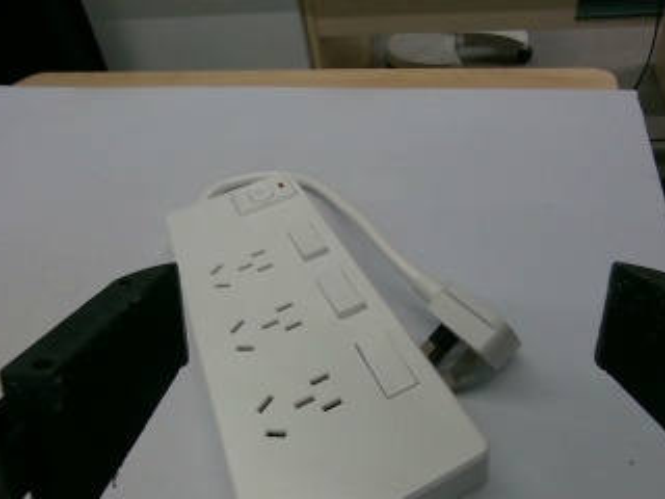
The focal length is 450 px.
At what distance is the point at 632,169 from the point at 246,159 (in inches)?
11.00

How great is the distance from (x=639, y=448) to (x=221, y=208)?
240 mm

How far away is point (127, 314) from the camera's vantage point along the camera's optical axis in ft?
0.249

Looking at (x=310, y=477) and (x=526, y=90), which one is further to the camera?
(x=526, y=90)

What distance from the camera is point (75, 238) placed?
325 mm

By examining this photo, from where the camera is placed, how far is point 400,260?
0.745 feet

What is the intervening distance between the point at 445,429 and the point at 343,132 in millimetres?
276

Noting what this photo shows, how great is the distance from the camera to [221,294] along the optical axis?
22.6cm

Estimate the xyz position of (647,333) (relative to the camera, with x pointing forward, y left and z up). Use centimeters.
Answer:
(7.7, -5.5, -1.5)

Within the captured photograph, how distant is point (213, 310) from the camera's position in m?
0.218

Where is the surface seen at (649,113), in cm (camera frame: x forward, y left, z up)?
(146.2, -106.0, 45.6)

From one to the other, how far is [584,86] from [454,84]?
0.120 meters

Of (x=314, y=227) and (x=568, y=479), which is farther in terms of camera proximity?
(x=314, y=227)

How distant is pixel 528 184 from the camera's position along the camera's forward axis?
0.956 ft

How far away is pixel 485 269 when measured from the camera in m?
0.244

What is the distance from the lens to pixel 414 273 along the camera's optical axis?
8.59 inches

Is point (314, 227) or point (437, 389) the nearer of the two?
point (437, 389)

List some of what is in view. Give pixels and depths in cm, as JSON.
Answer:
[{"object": "strip", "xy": [314, 344], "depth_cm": 19.4}]
